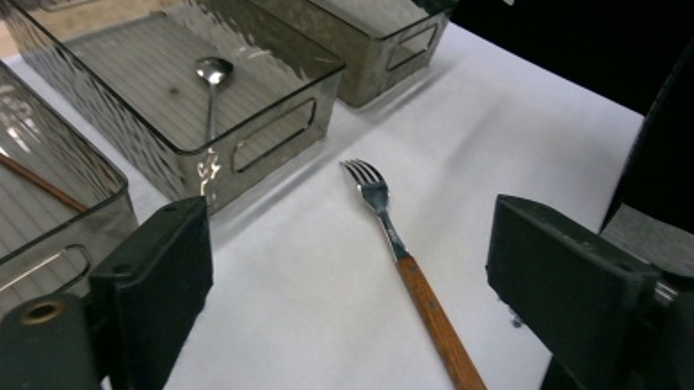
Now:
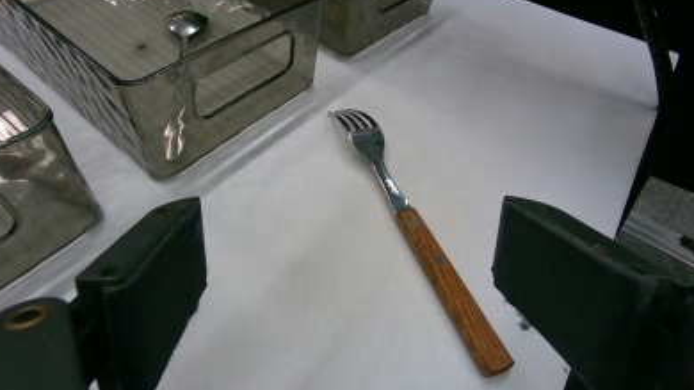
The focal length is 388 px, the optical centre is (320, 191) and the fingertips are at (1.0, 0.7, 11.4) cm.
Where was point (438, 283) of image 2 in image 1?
[430, 324]
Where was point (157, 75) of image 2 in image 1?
[208, 146]
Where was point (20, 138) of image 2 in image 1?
[105, 203]
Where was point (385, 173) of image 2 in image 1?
[388, 223]
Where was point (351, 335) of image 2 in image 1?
[358, 366]
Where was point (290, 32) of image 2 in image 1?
[314, 99]
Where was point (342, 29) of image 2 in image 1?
[355, 86]
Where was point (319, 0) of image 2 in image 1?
[339, 72]
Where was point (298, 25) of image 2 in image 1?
[320, 92]
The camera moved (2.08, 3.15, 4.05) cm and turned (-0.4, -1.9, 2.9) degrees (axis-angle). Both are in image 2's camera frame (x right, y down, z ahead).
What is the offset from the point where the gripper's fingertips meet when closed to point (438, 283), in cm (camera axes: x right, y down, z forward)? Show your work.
Same point in image 1: (430, 324)
Lens distortion: small
Corrected for the turn = (430, 324) rotated by (0.4, 1.9, -2.9) degrees = (450, 316)
Disparity in y = 316 - 283 = 33 px
Pixels from centre = 316 - 191 = 125 px
Depth = (focal length * move down - pixels from centre * move ahead) / disparity = (388 * 3.15 - 125 * 4.05) / 33 = (1222.2 - 506.25) / 33 = 715.95 / 33 = 21.7 cm
Right of the camera = (x - centre x) * depth / focal length = (438 - 320) * 21.7 / 388 = 6.6 cm
Down from the camera = (y - centre y) * depth / focal length = (283 - 191) * 21.7 / 388 = 5.1 cm
From the fingertips = (right, down, depth) - fingertips = (6.6, 5.1, 21.7) - (1.0, 0.7, 11.4) = (5.6, 4.4, 10.3) cm
Between the fingers? no
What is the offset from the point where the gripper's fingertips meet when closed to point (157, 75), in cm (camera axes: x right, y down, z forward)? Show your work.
Same point in image 1: (208, 146)
Lens distortion: small
Corrected for the turn = (208, 146) rotated by (0.4, 1.9, -2.9) degrees = (220, 149)
Disparity in y = 149 - 75 = 74 px
Pixels from centre = 149 - 191 = -42 px
Depth = (focal length * move down - pixels from centre * move ahead) / disparity = (388 * 3.15 - (-42) * 4.05) / 74 = (1222.2 - (-170.1)) / 74 = 1392.3 / 74 = 18.8 cm
Right of the camera = (x - centre x) * depth / focal length = (157 - 320) * 18.8 / 388 = -7.9 cm
Down from the camera = (y - centre y) * depth / focal length = (75 - 191) * 18.8 / 388 = -5.6 cm
From the fingertips = (right, down, depth) - fingertips = (-7.9, -5.6, 18.8) - (1.0, 0.7, 11.4) = (-8.9, -6.3, 7.4) cm
Between the fingers? no
